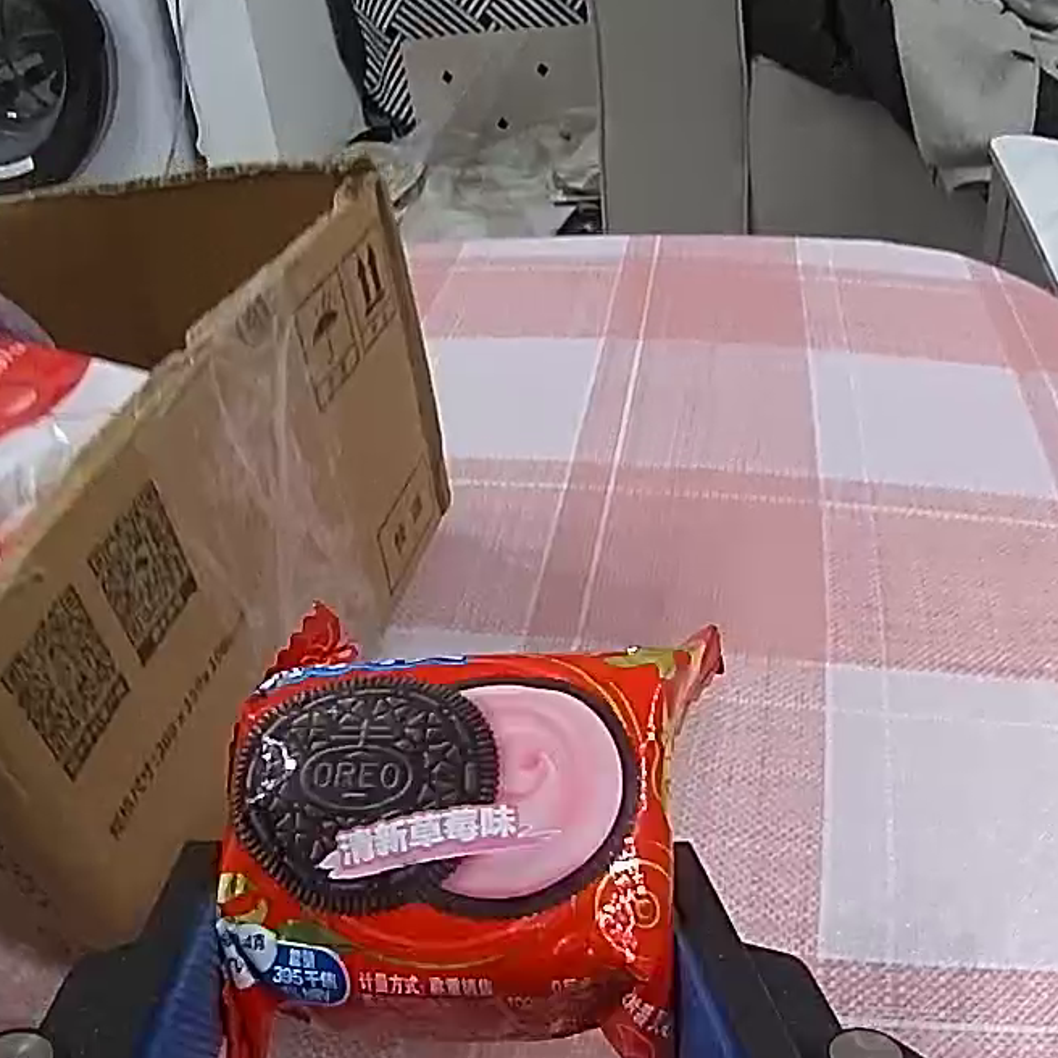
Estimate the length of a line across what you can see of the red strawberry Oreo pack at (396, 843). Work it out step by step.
Actual size ~ 4.9 cm
Opposite edges: (227, 831), (671, 865)
Size in the image = sqrt((671 - 227)**2 + (865 - 831)**2) = 445 px
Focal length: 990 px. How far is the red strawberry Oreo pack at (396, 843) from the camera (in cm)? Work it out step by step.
Distance from the camera = focal length * actual size / size in the image = 990 * 4.9 / 445 = 10.9 cm
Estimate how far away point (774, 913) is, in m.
0.177
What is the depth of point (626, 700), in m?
0.112
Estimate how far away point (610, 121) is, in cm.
110.9
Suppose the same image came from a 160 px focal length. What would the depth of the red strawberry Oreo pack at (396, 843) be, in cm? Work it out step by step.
Distance from the camera = focal length * actual size / size in the image = 160 * 4.9 / 445 = 1.8 cm
